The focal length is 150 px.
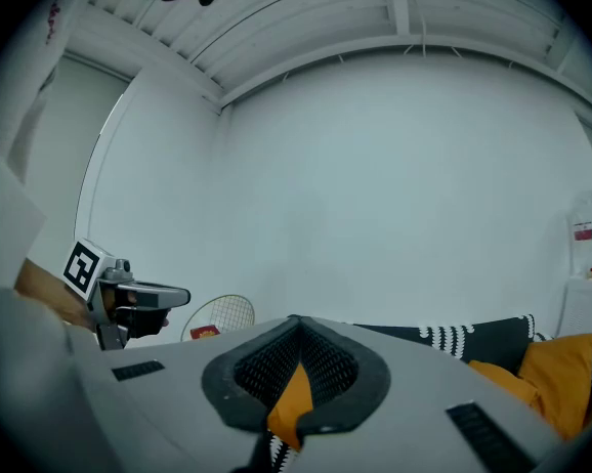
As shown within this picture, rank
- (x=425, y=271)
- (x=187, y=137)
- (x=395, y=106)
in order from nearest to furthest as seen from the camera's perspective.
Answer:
1. (x=425, y=271)
2. (x=395, y=106)
3. (x=187, y=137)

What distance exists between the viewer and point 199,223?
4.047 ft

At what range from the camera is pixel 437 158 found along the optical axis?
23.29 inches

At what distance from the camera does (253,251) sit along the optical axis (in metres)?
1.079

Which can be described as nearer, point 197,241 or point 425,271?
point 425,271

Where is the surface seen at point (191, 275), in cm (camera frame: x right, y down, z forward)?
(-86.6, 32.0, 111.7)

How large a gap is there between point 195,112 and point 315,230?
5.493 ft

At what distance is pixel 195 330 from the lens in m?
0.806

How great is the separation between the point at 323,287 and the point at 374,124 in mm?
1041

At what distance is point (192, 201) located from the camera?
3.880 feet

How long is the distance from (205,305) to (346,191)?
1251 millimetres

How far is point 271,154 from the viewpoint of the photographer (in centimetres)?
110.0

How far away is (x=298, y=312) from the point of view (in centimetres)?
88.6

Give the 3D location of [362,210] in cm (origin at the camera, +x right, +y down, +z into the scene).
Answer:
(35.3, -14.1, 77.7)

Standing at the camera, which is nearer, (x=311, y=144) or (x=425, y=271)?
(x=425, y=271)

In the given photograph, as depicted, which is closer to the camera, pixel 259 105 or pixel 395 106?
pixel 395 106

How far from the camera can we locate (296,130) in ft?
3.355

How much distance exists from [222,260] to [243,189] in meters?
0.611

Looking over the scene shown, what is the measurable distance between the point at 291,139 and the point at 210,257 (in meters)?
1.205

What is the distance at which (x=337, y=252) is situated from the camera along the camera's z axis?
0.820m

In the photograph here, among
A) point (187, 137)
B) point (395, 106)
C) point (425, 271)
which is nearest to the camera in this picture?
point (425, 271)

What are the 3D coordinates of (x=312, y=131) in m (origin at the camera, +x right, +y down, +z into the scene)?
(0.112, -0.737, 0.957)

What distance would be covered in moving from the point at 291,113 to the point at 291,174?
1.943 feet
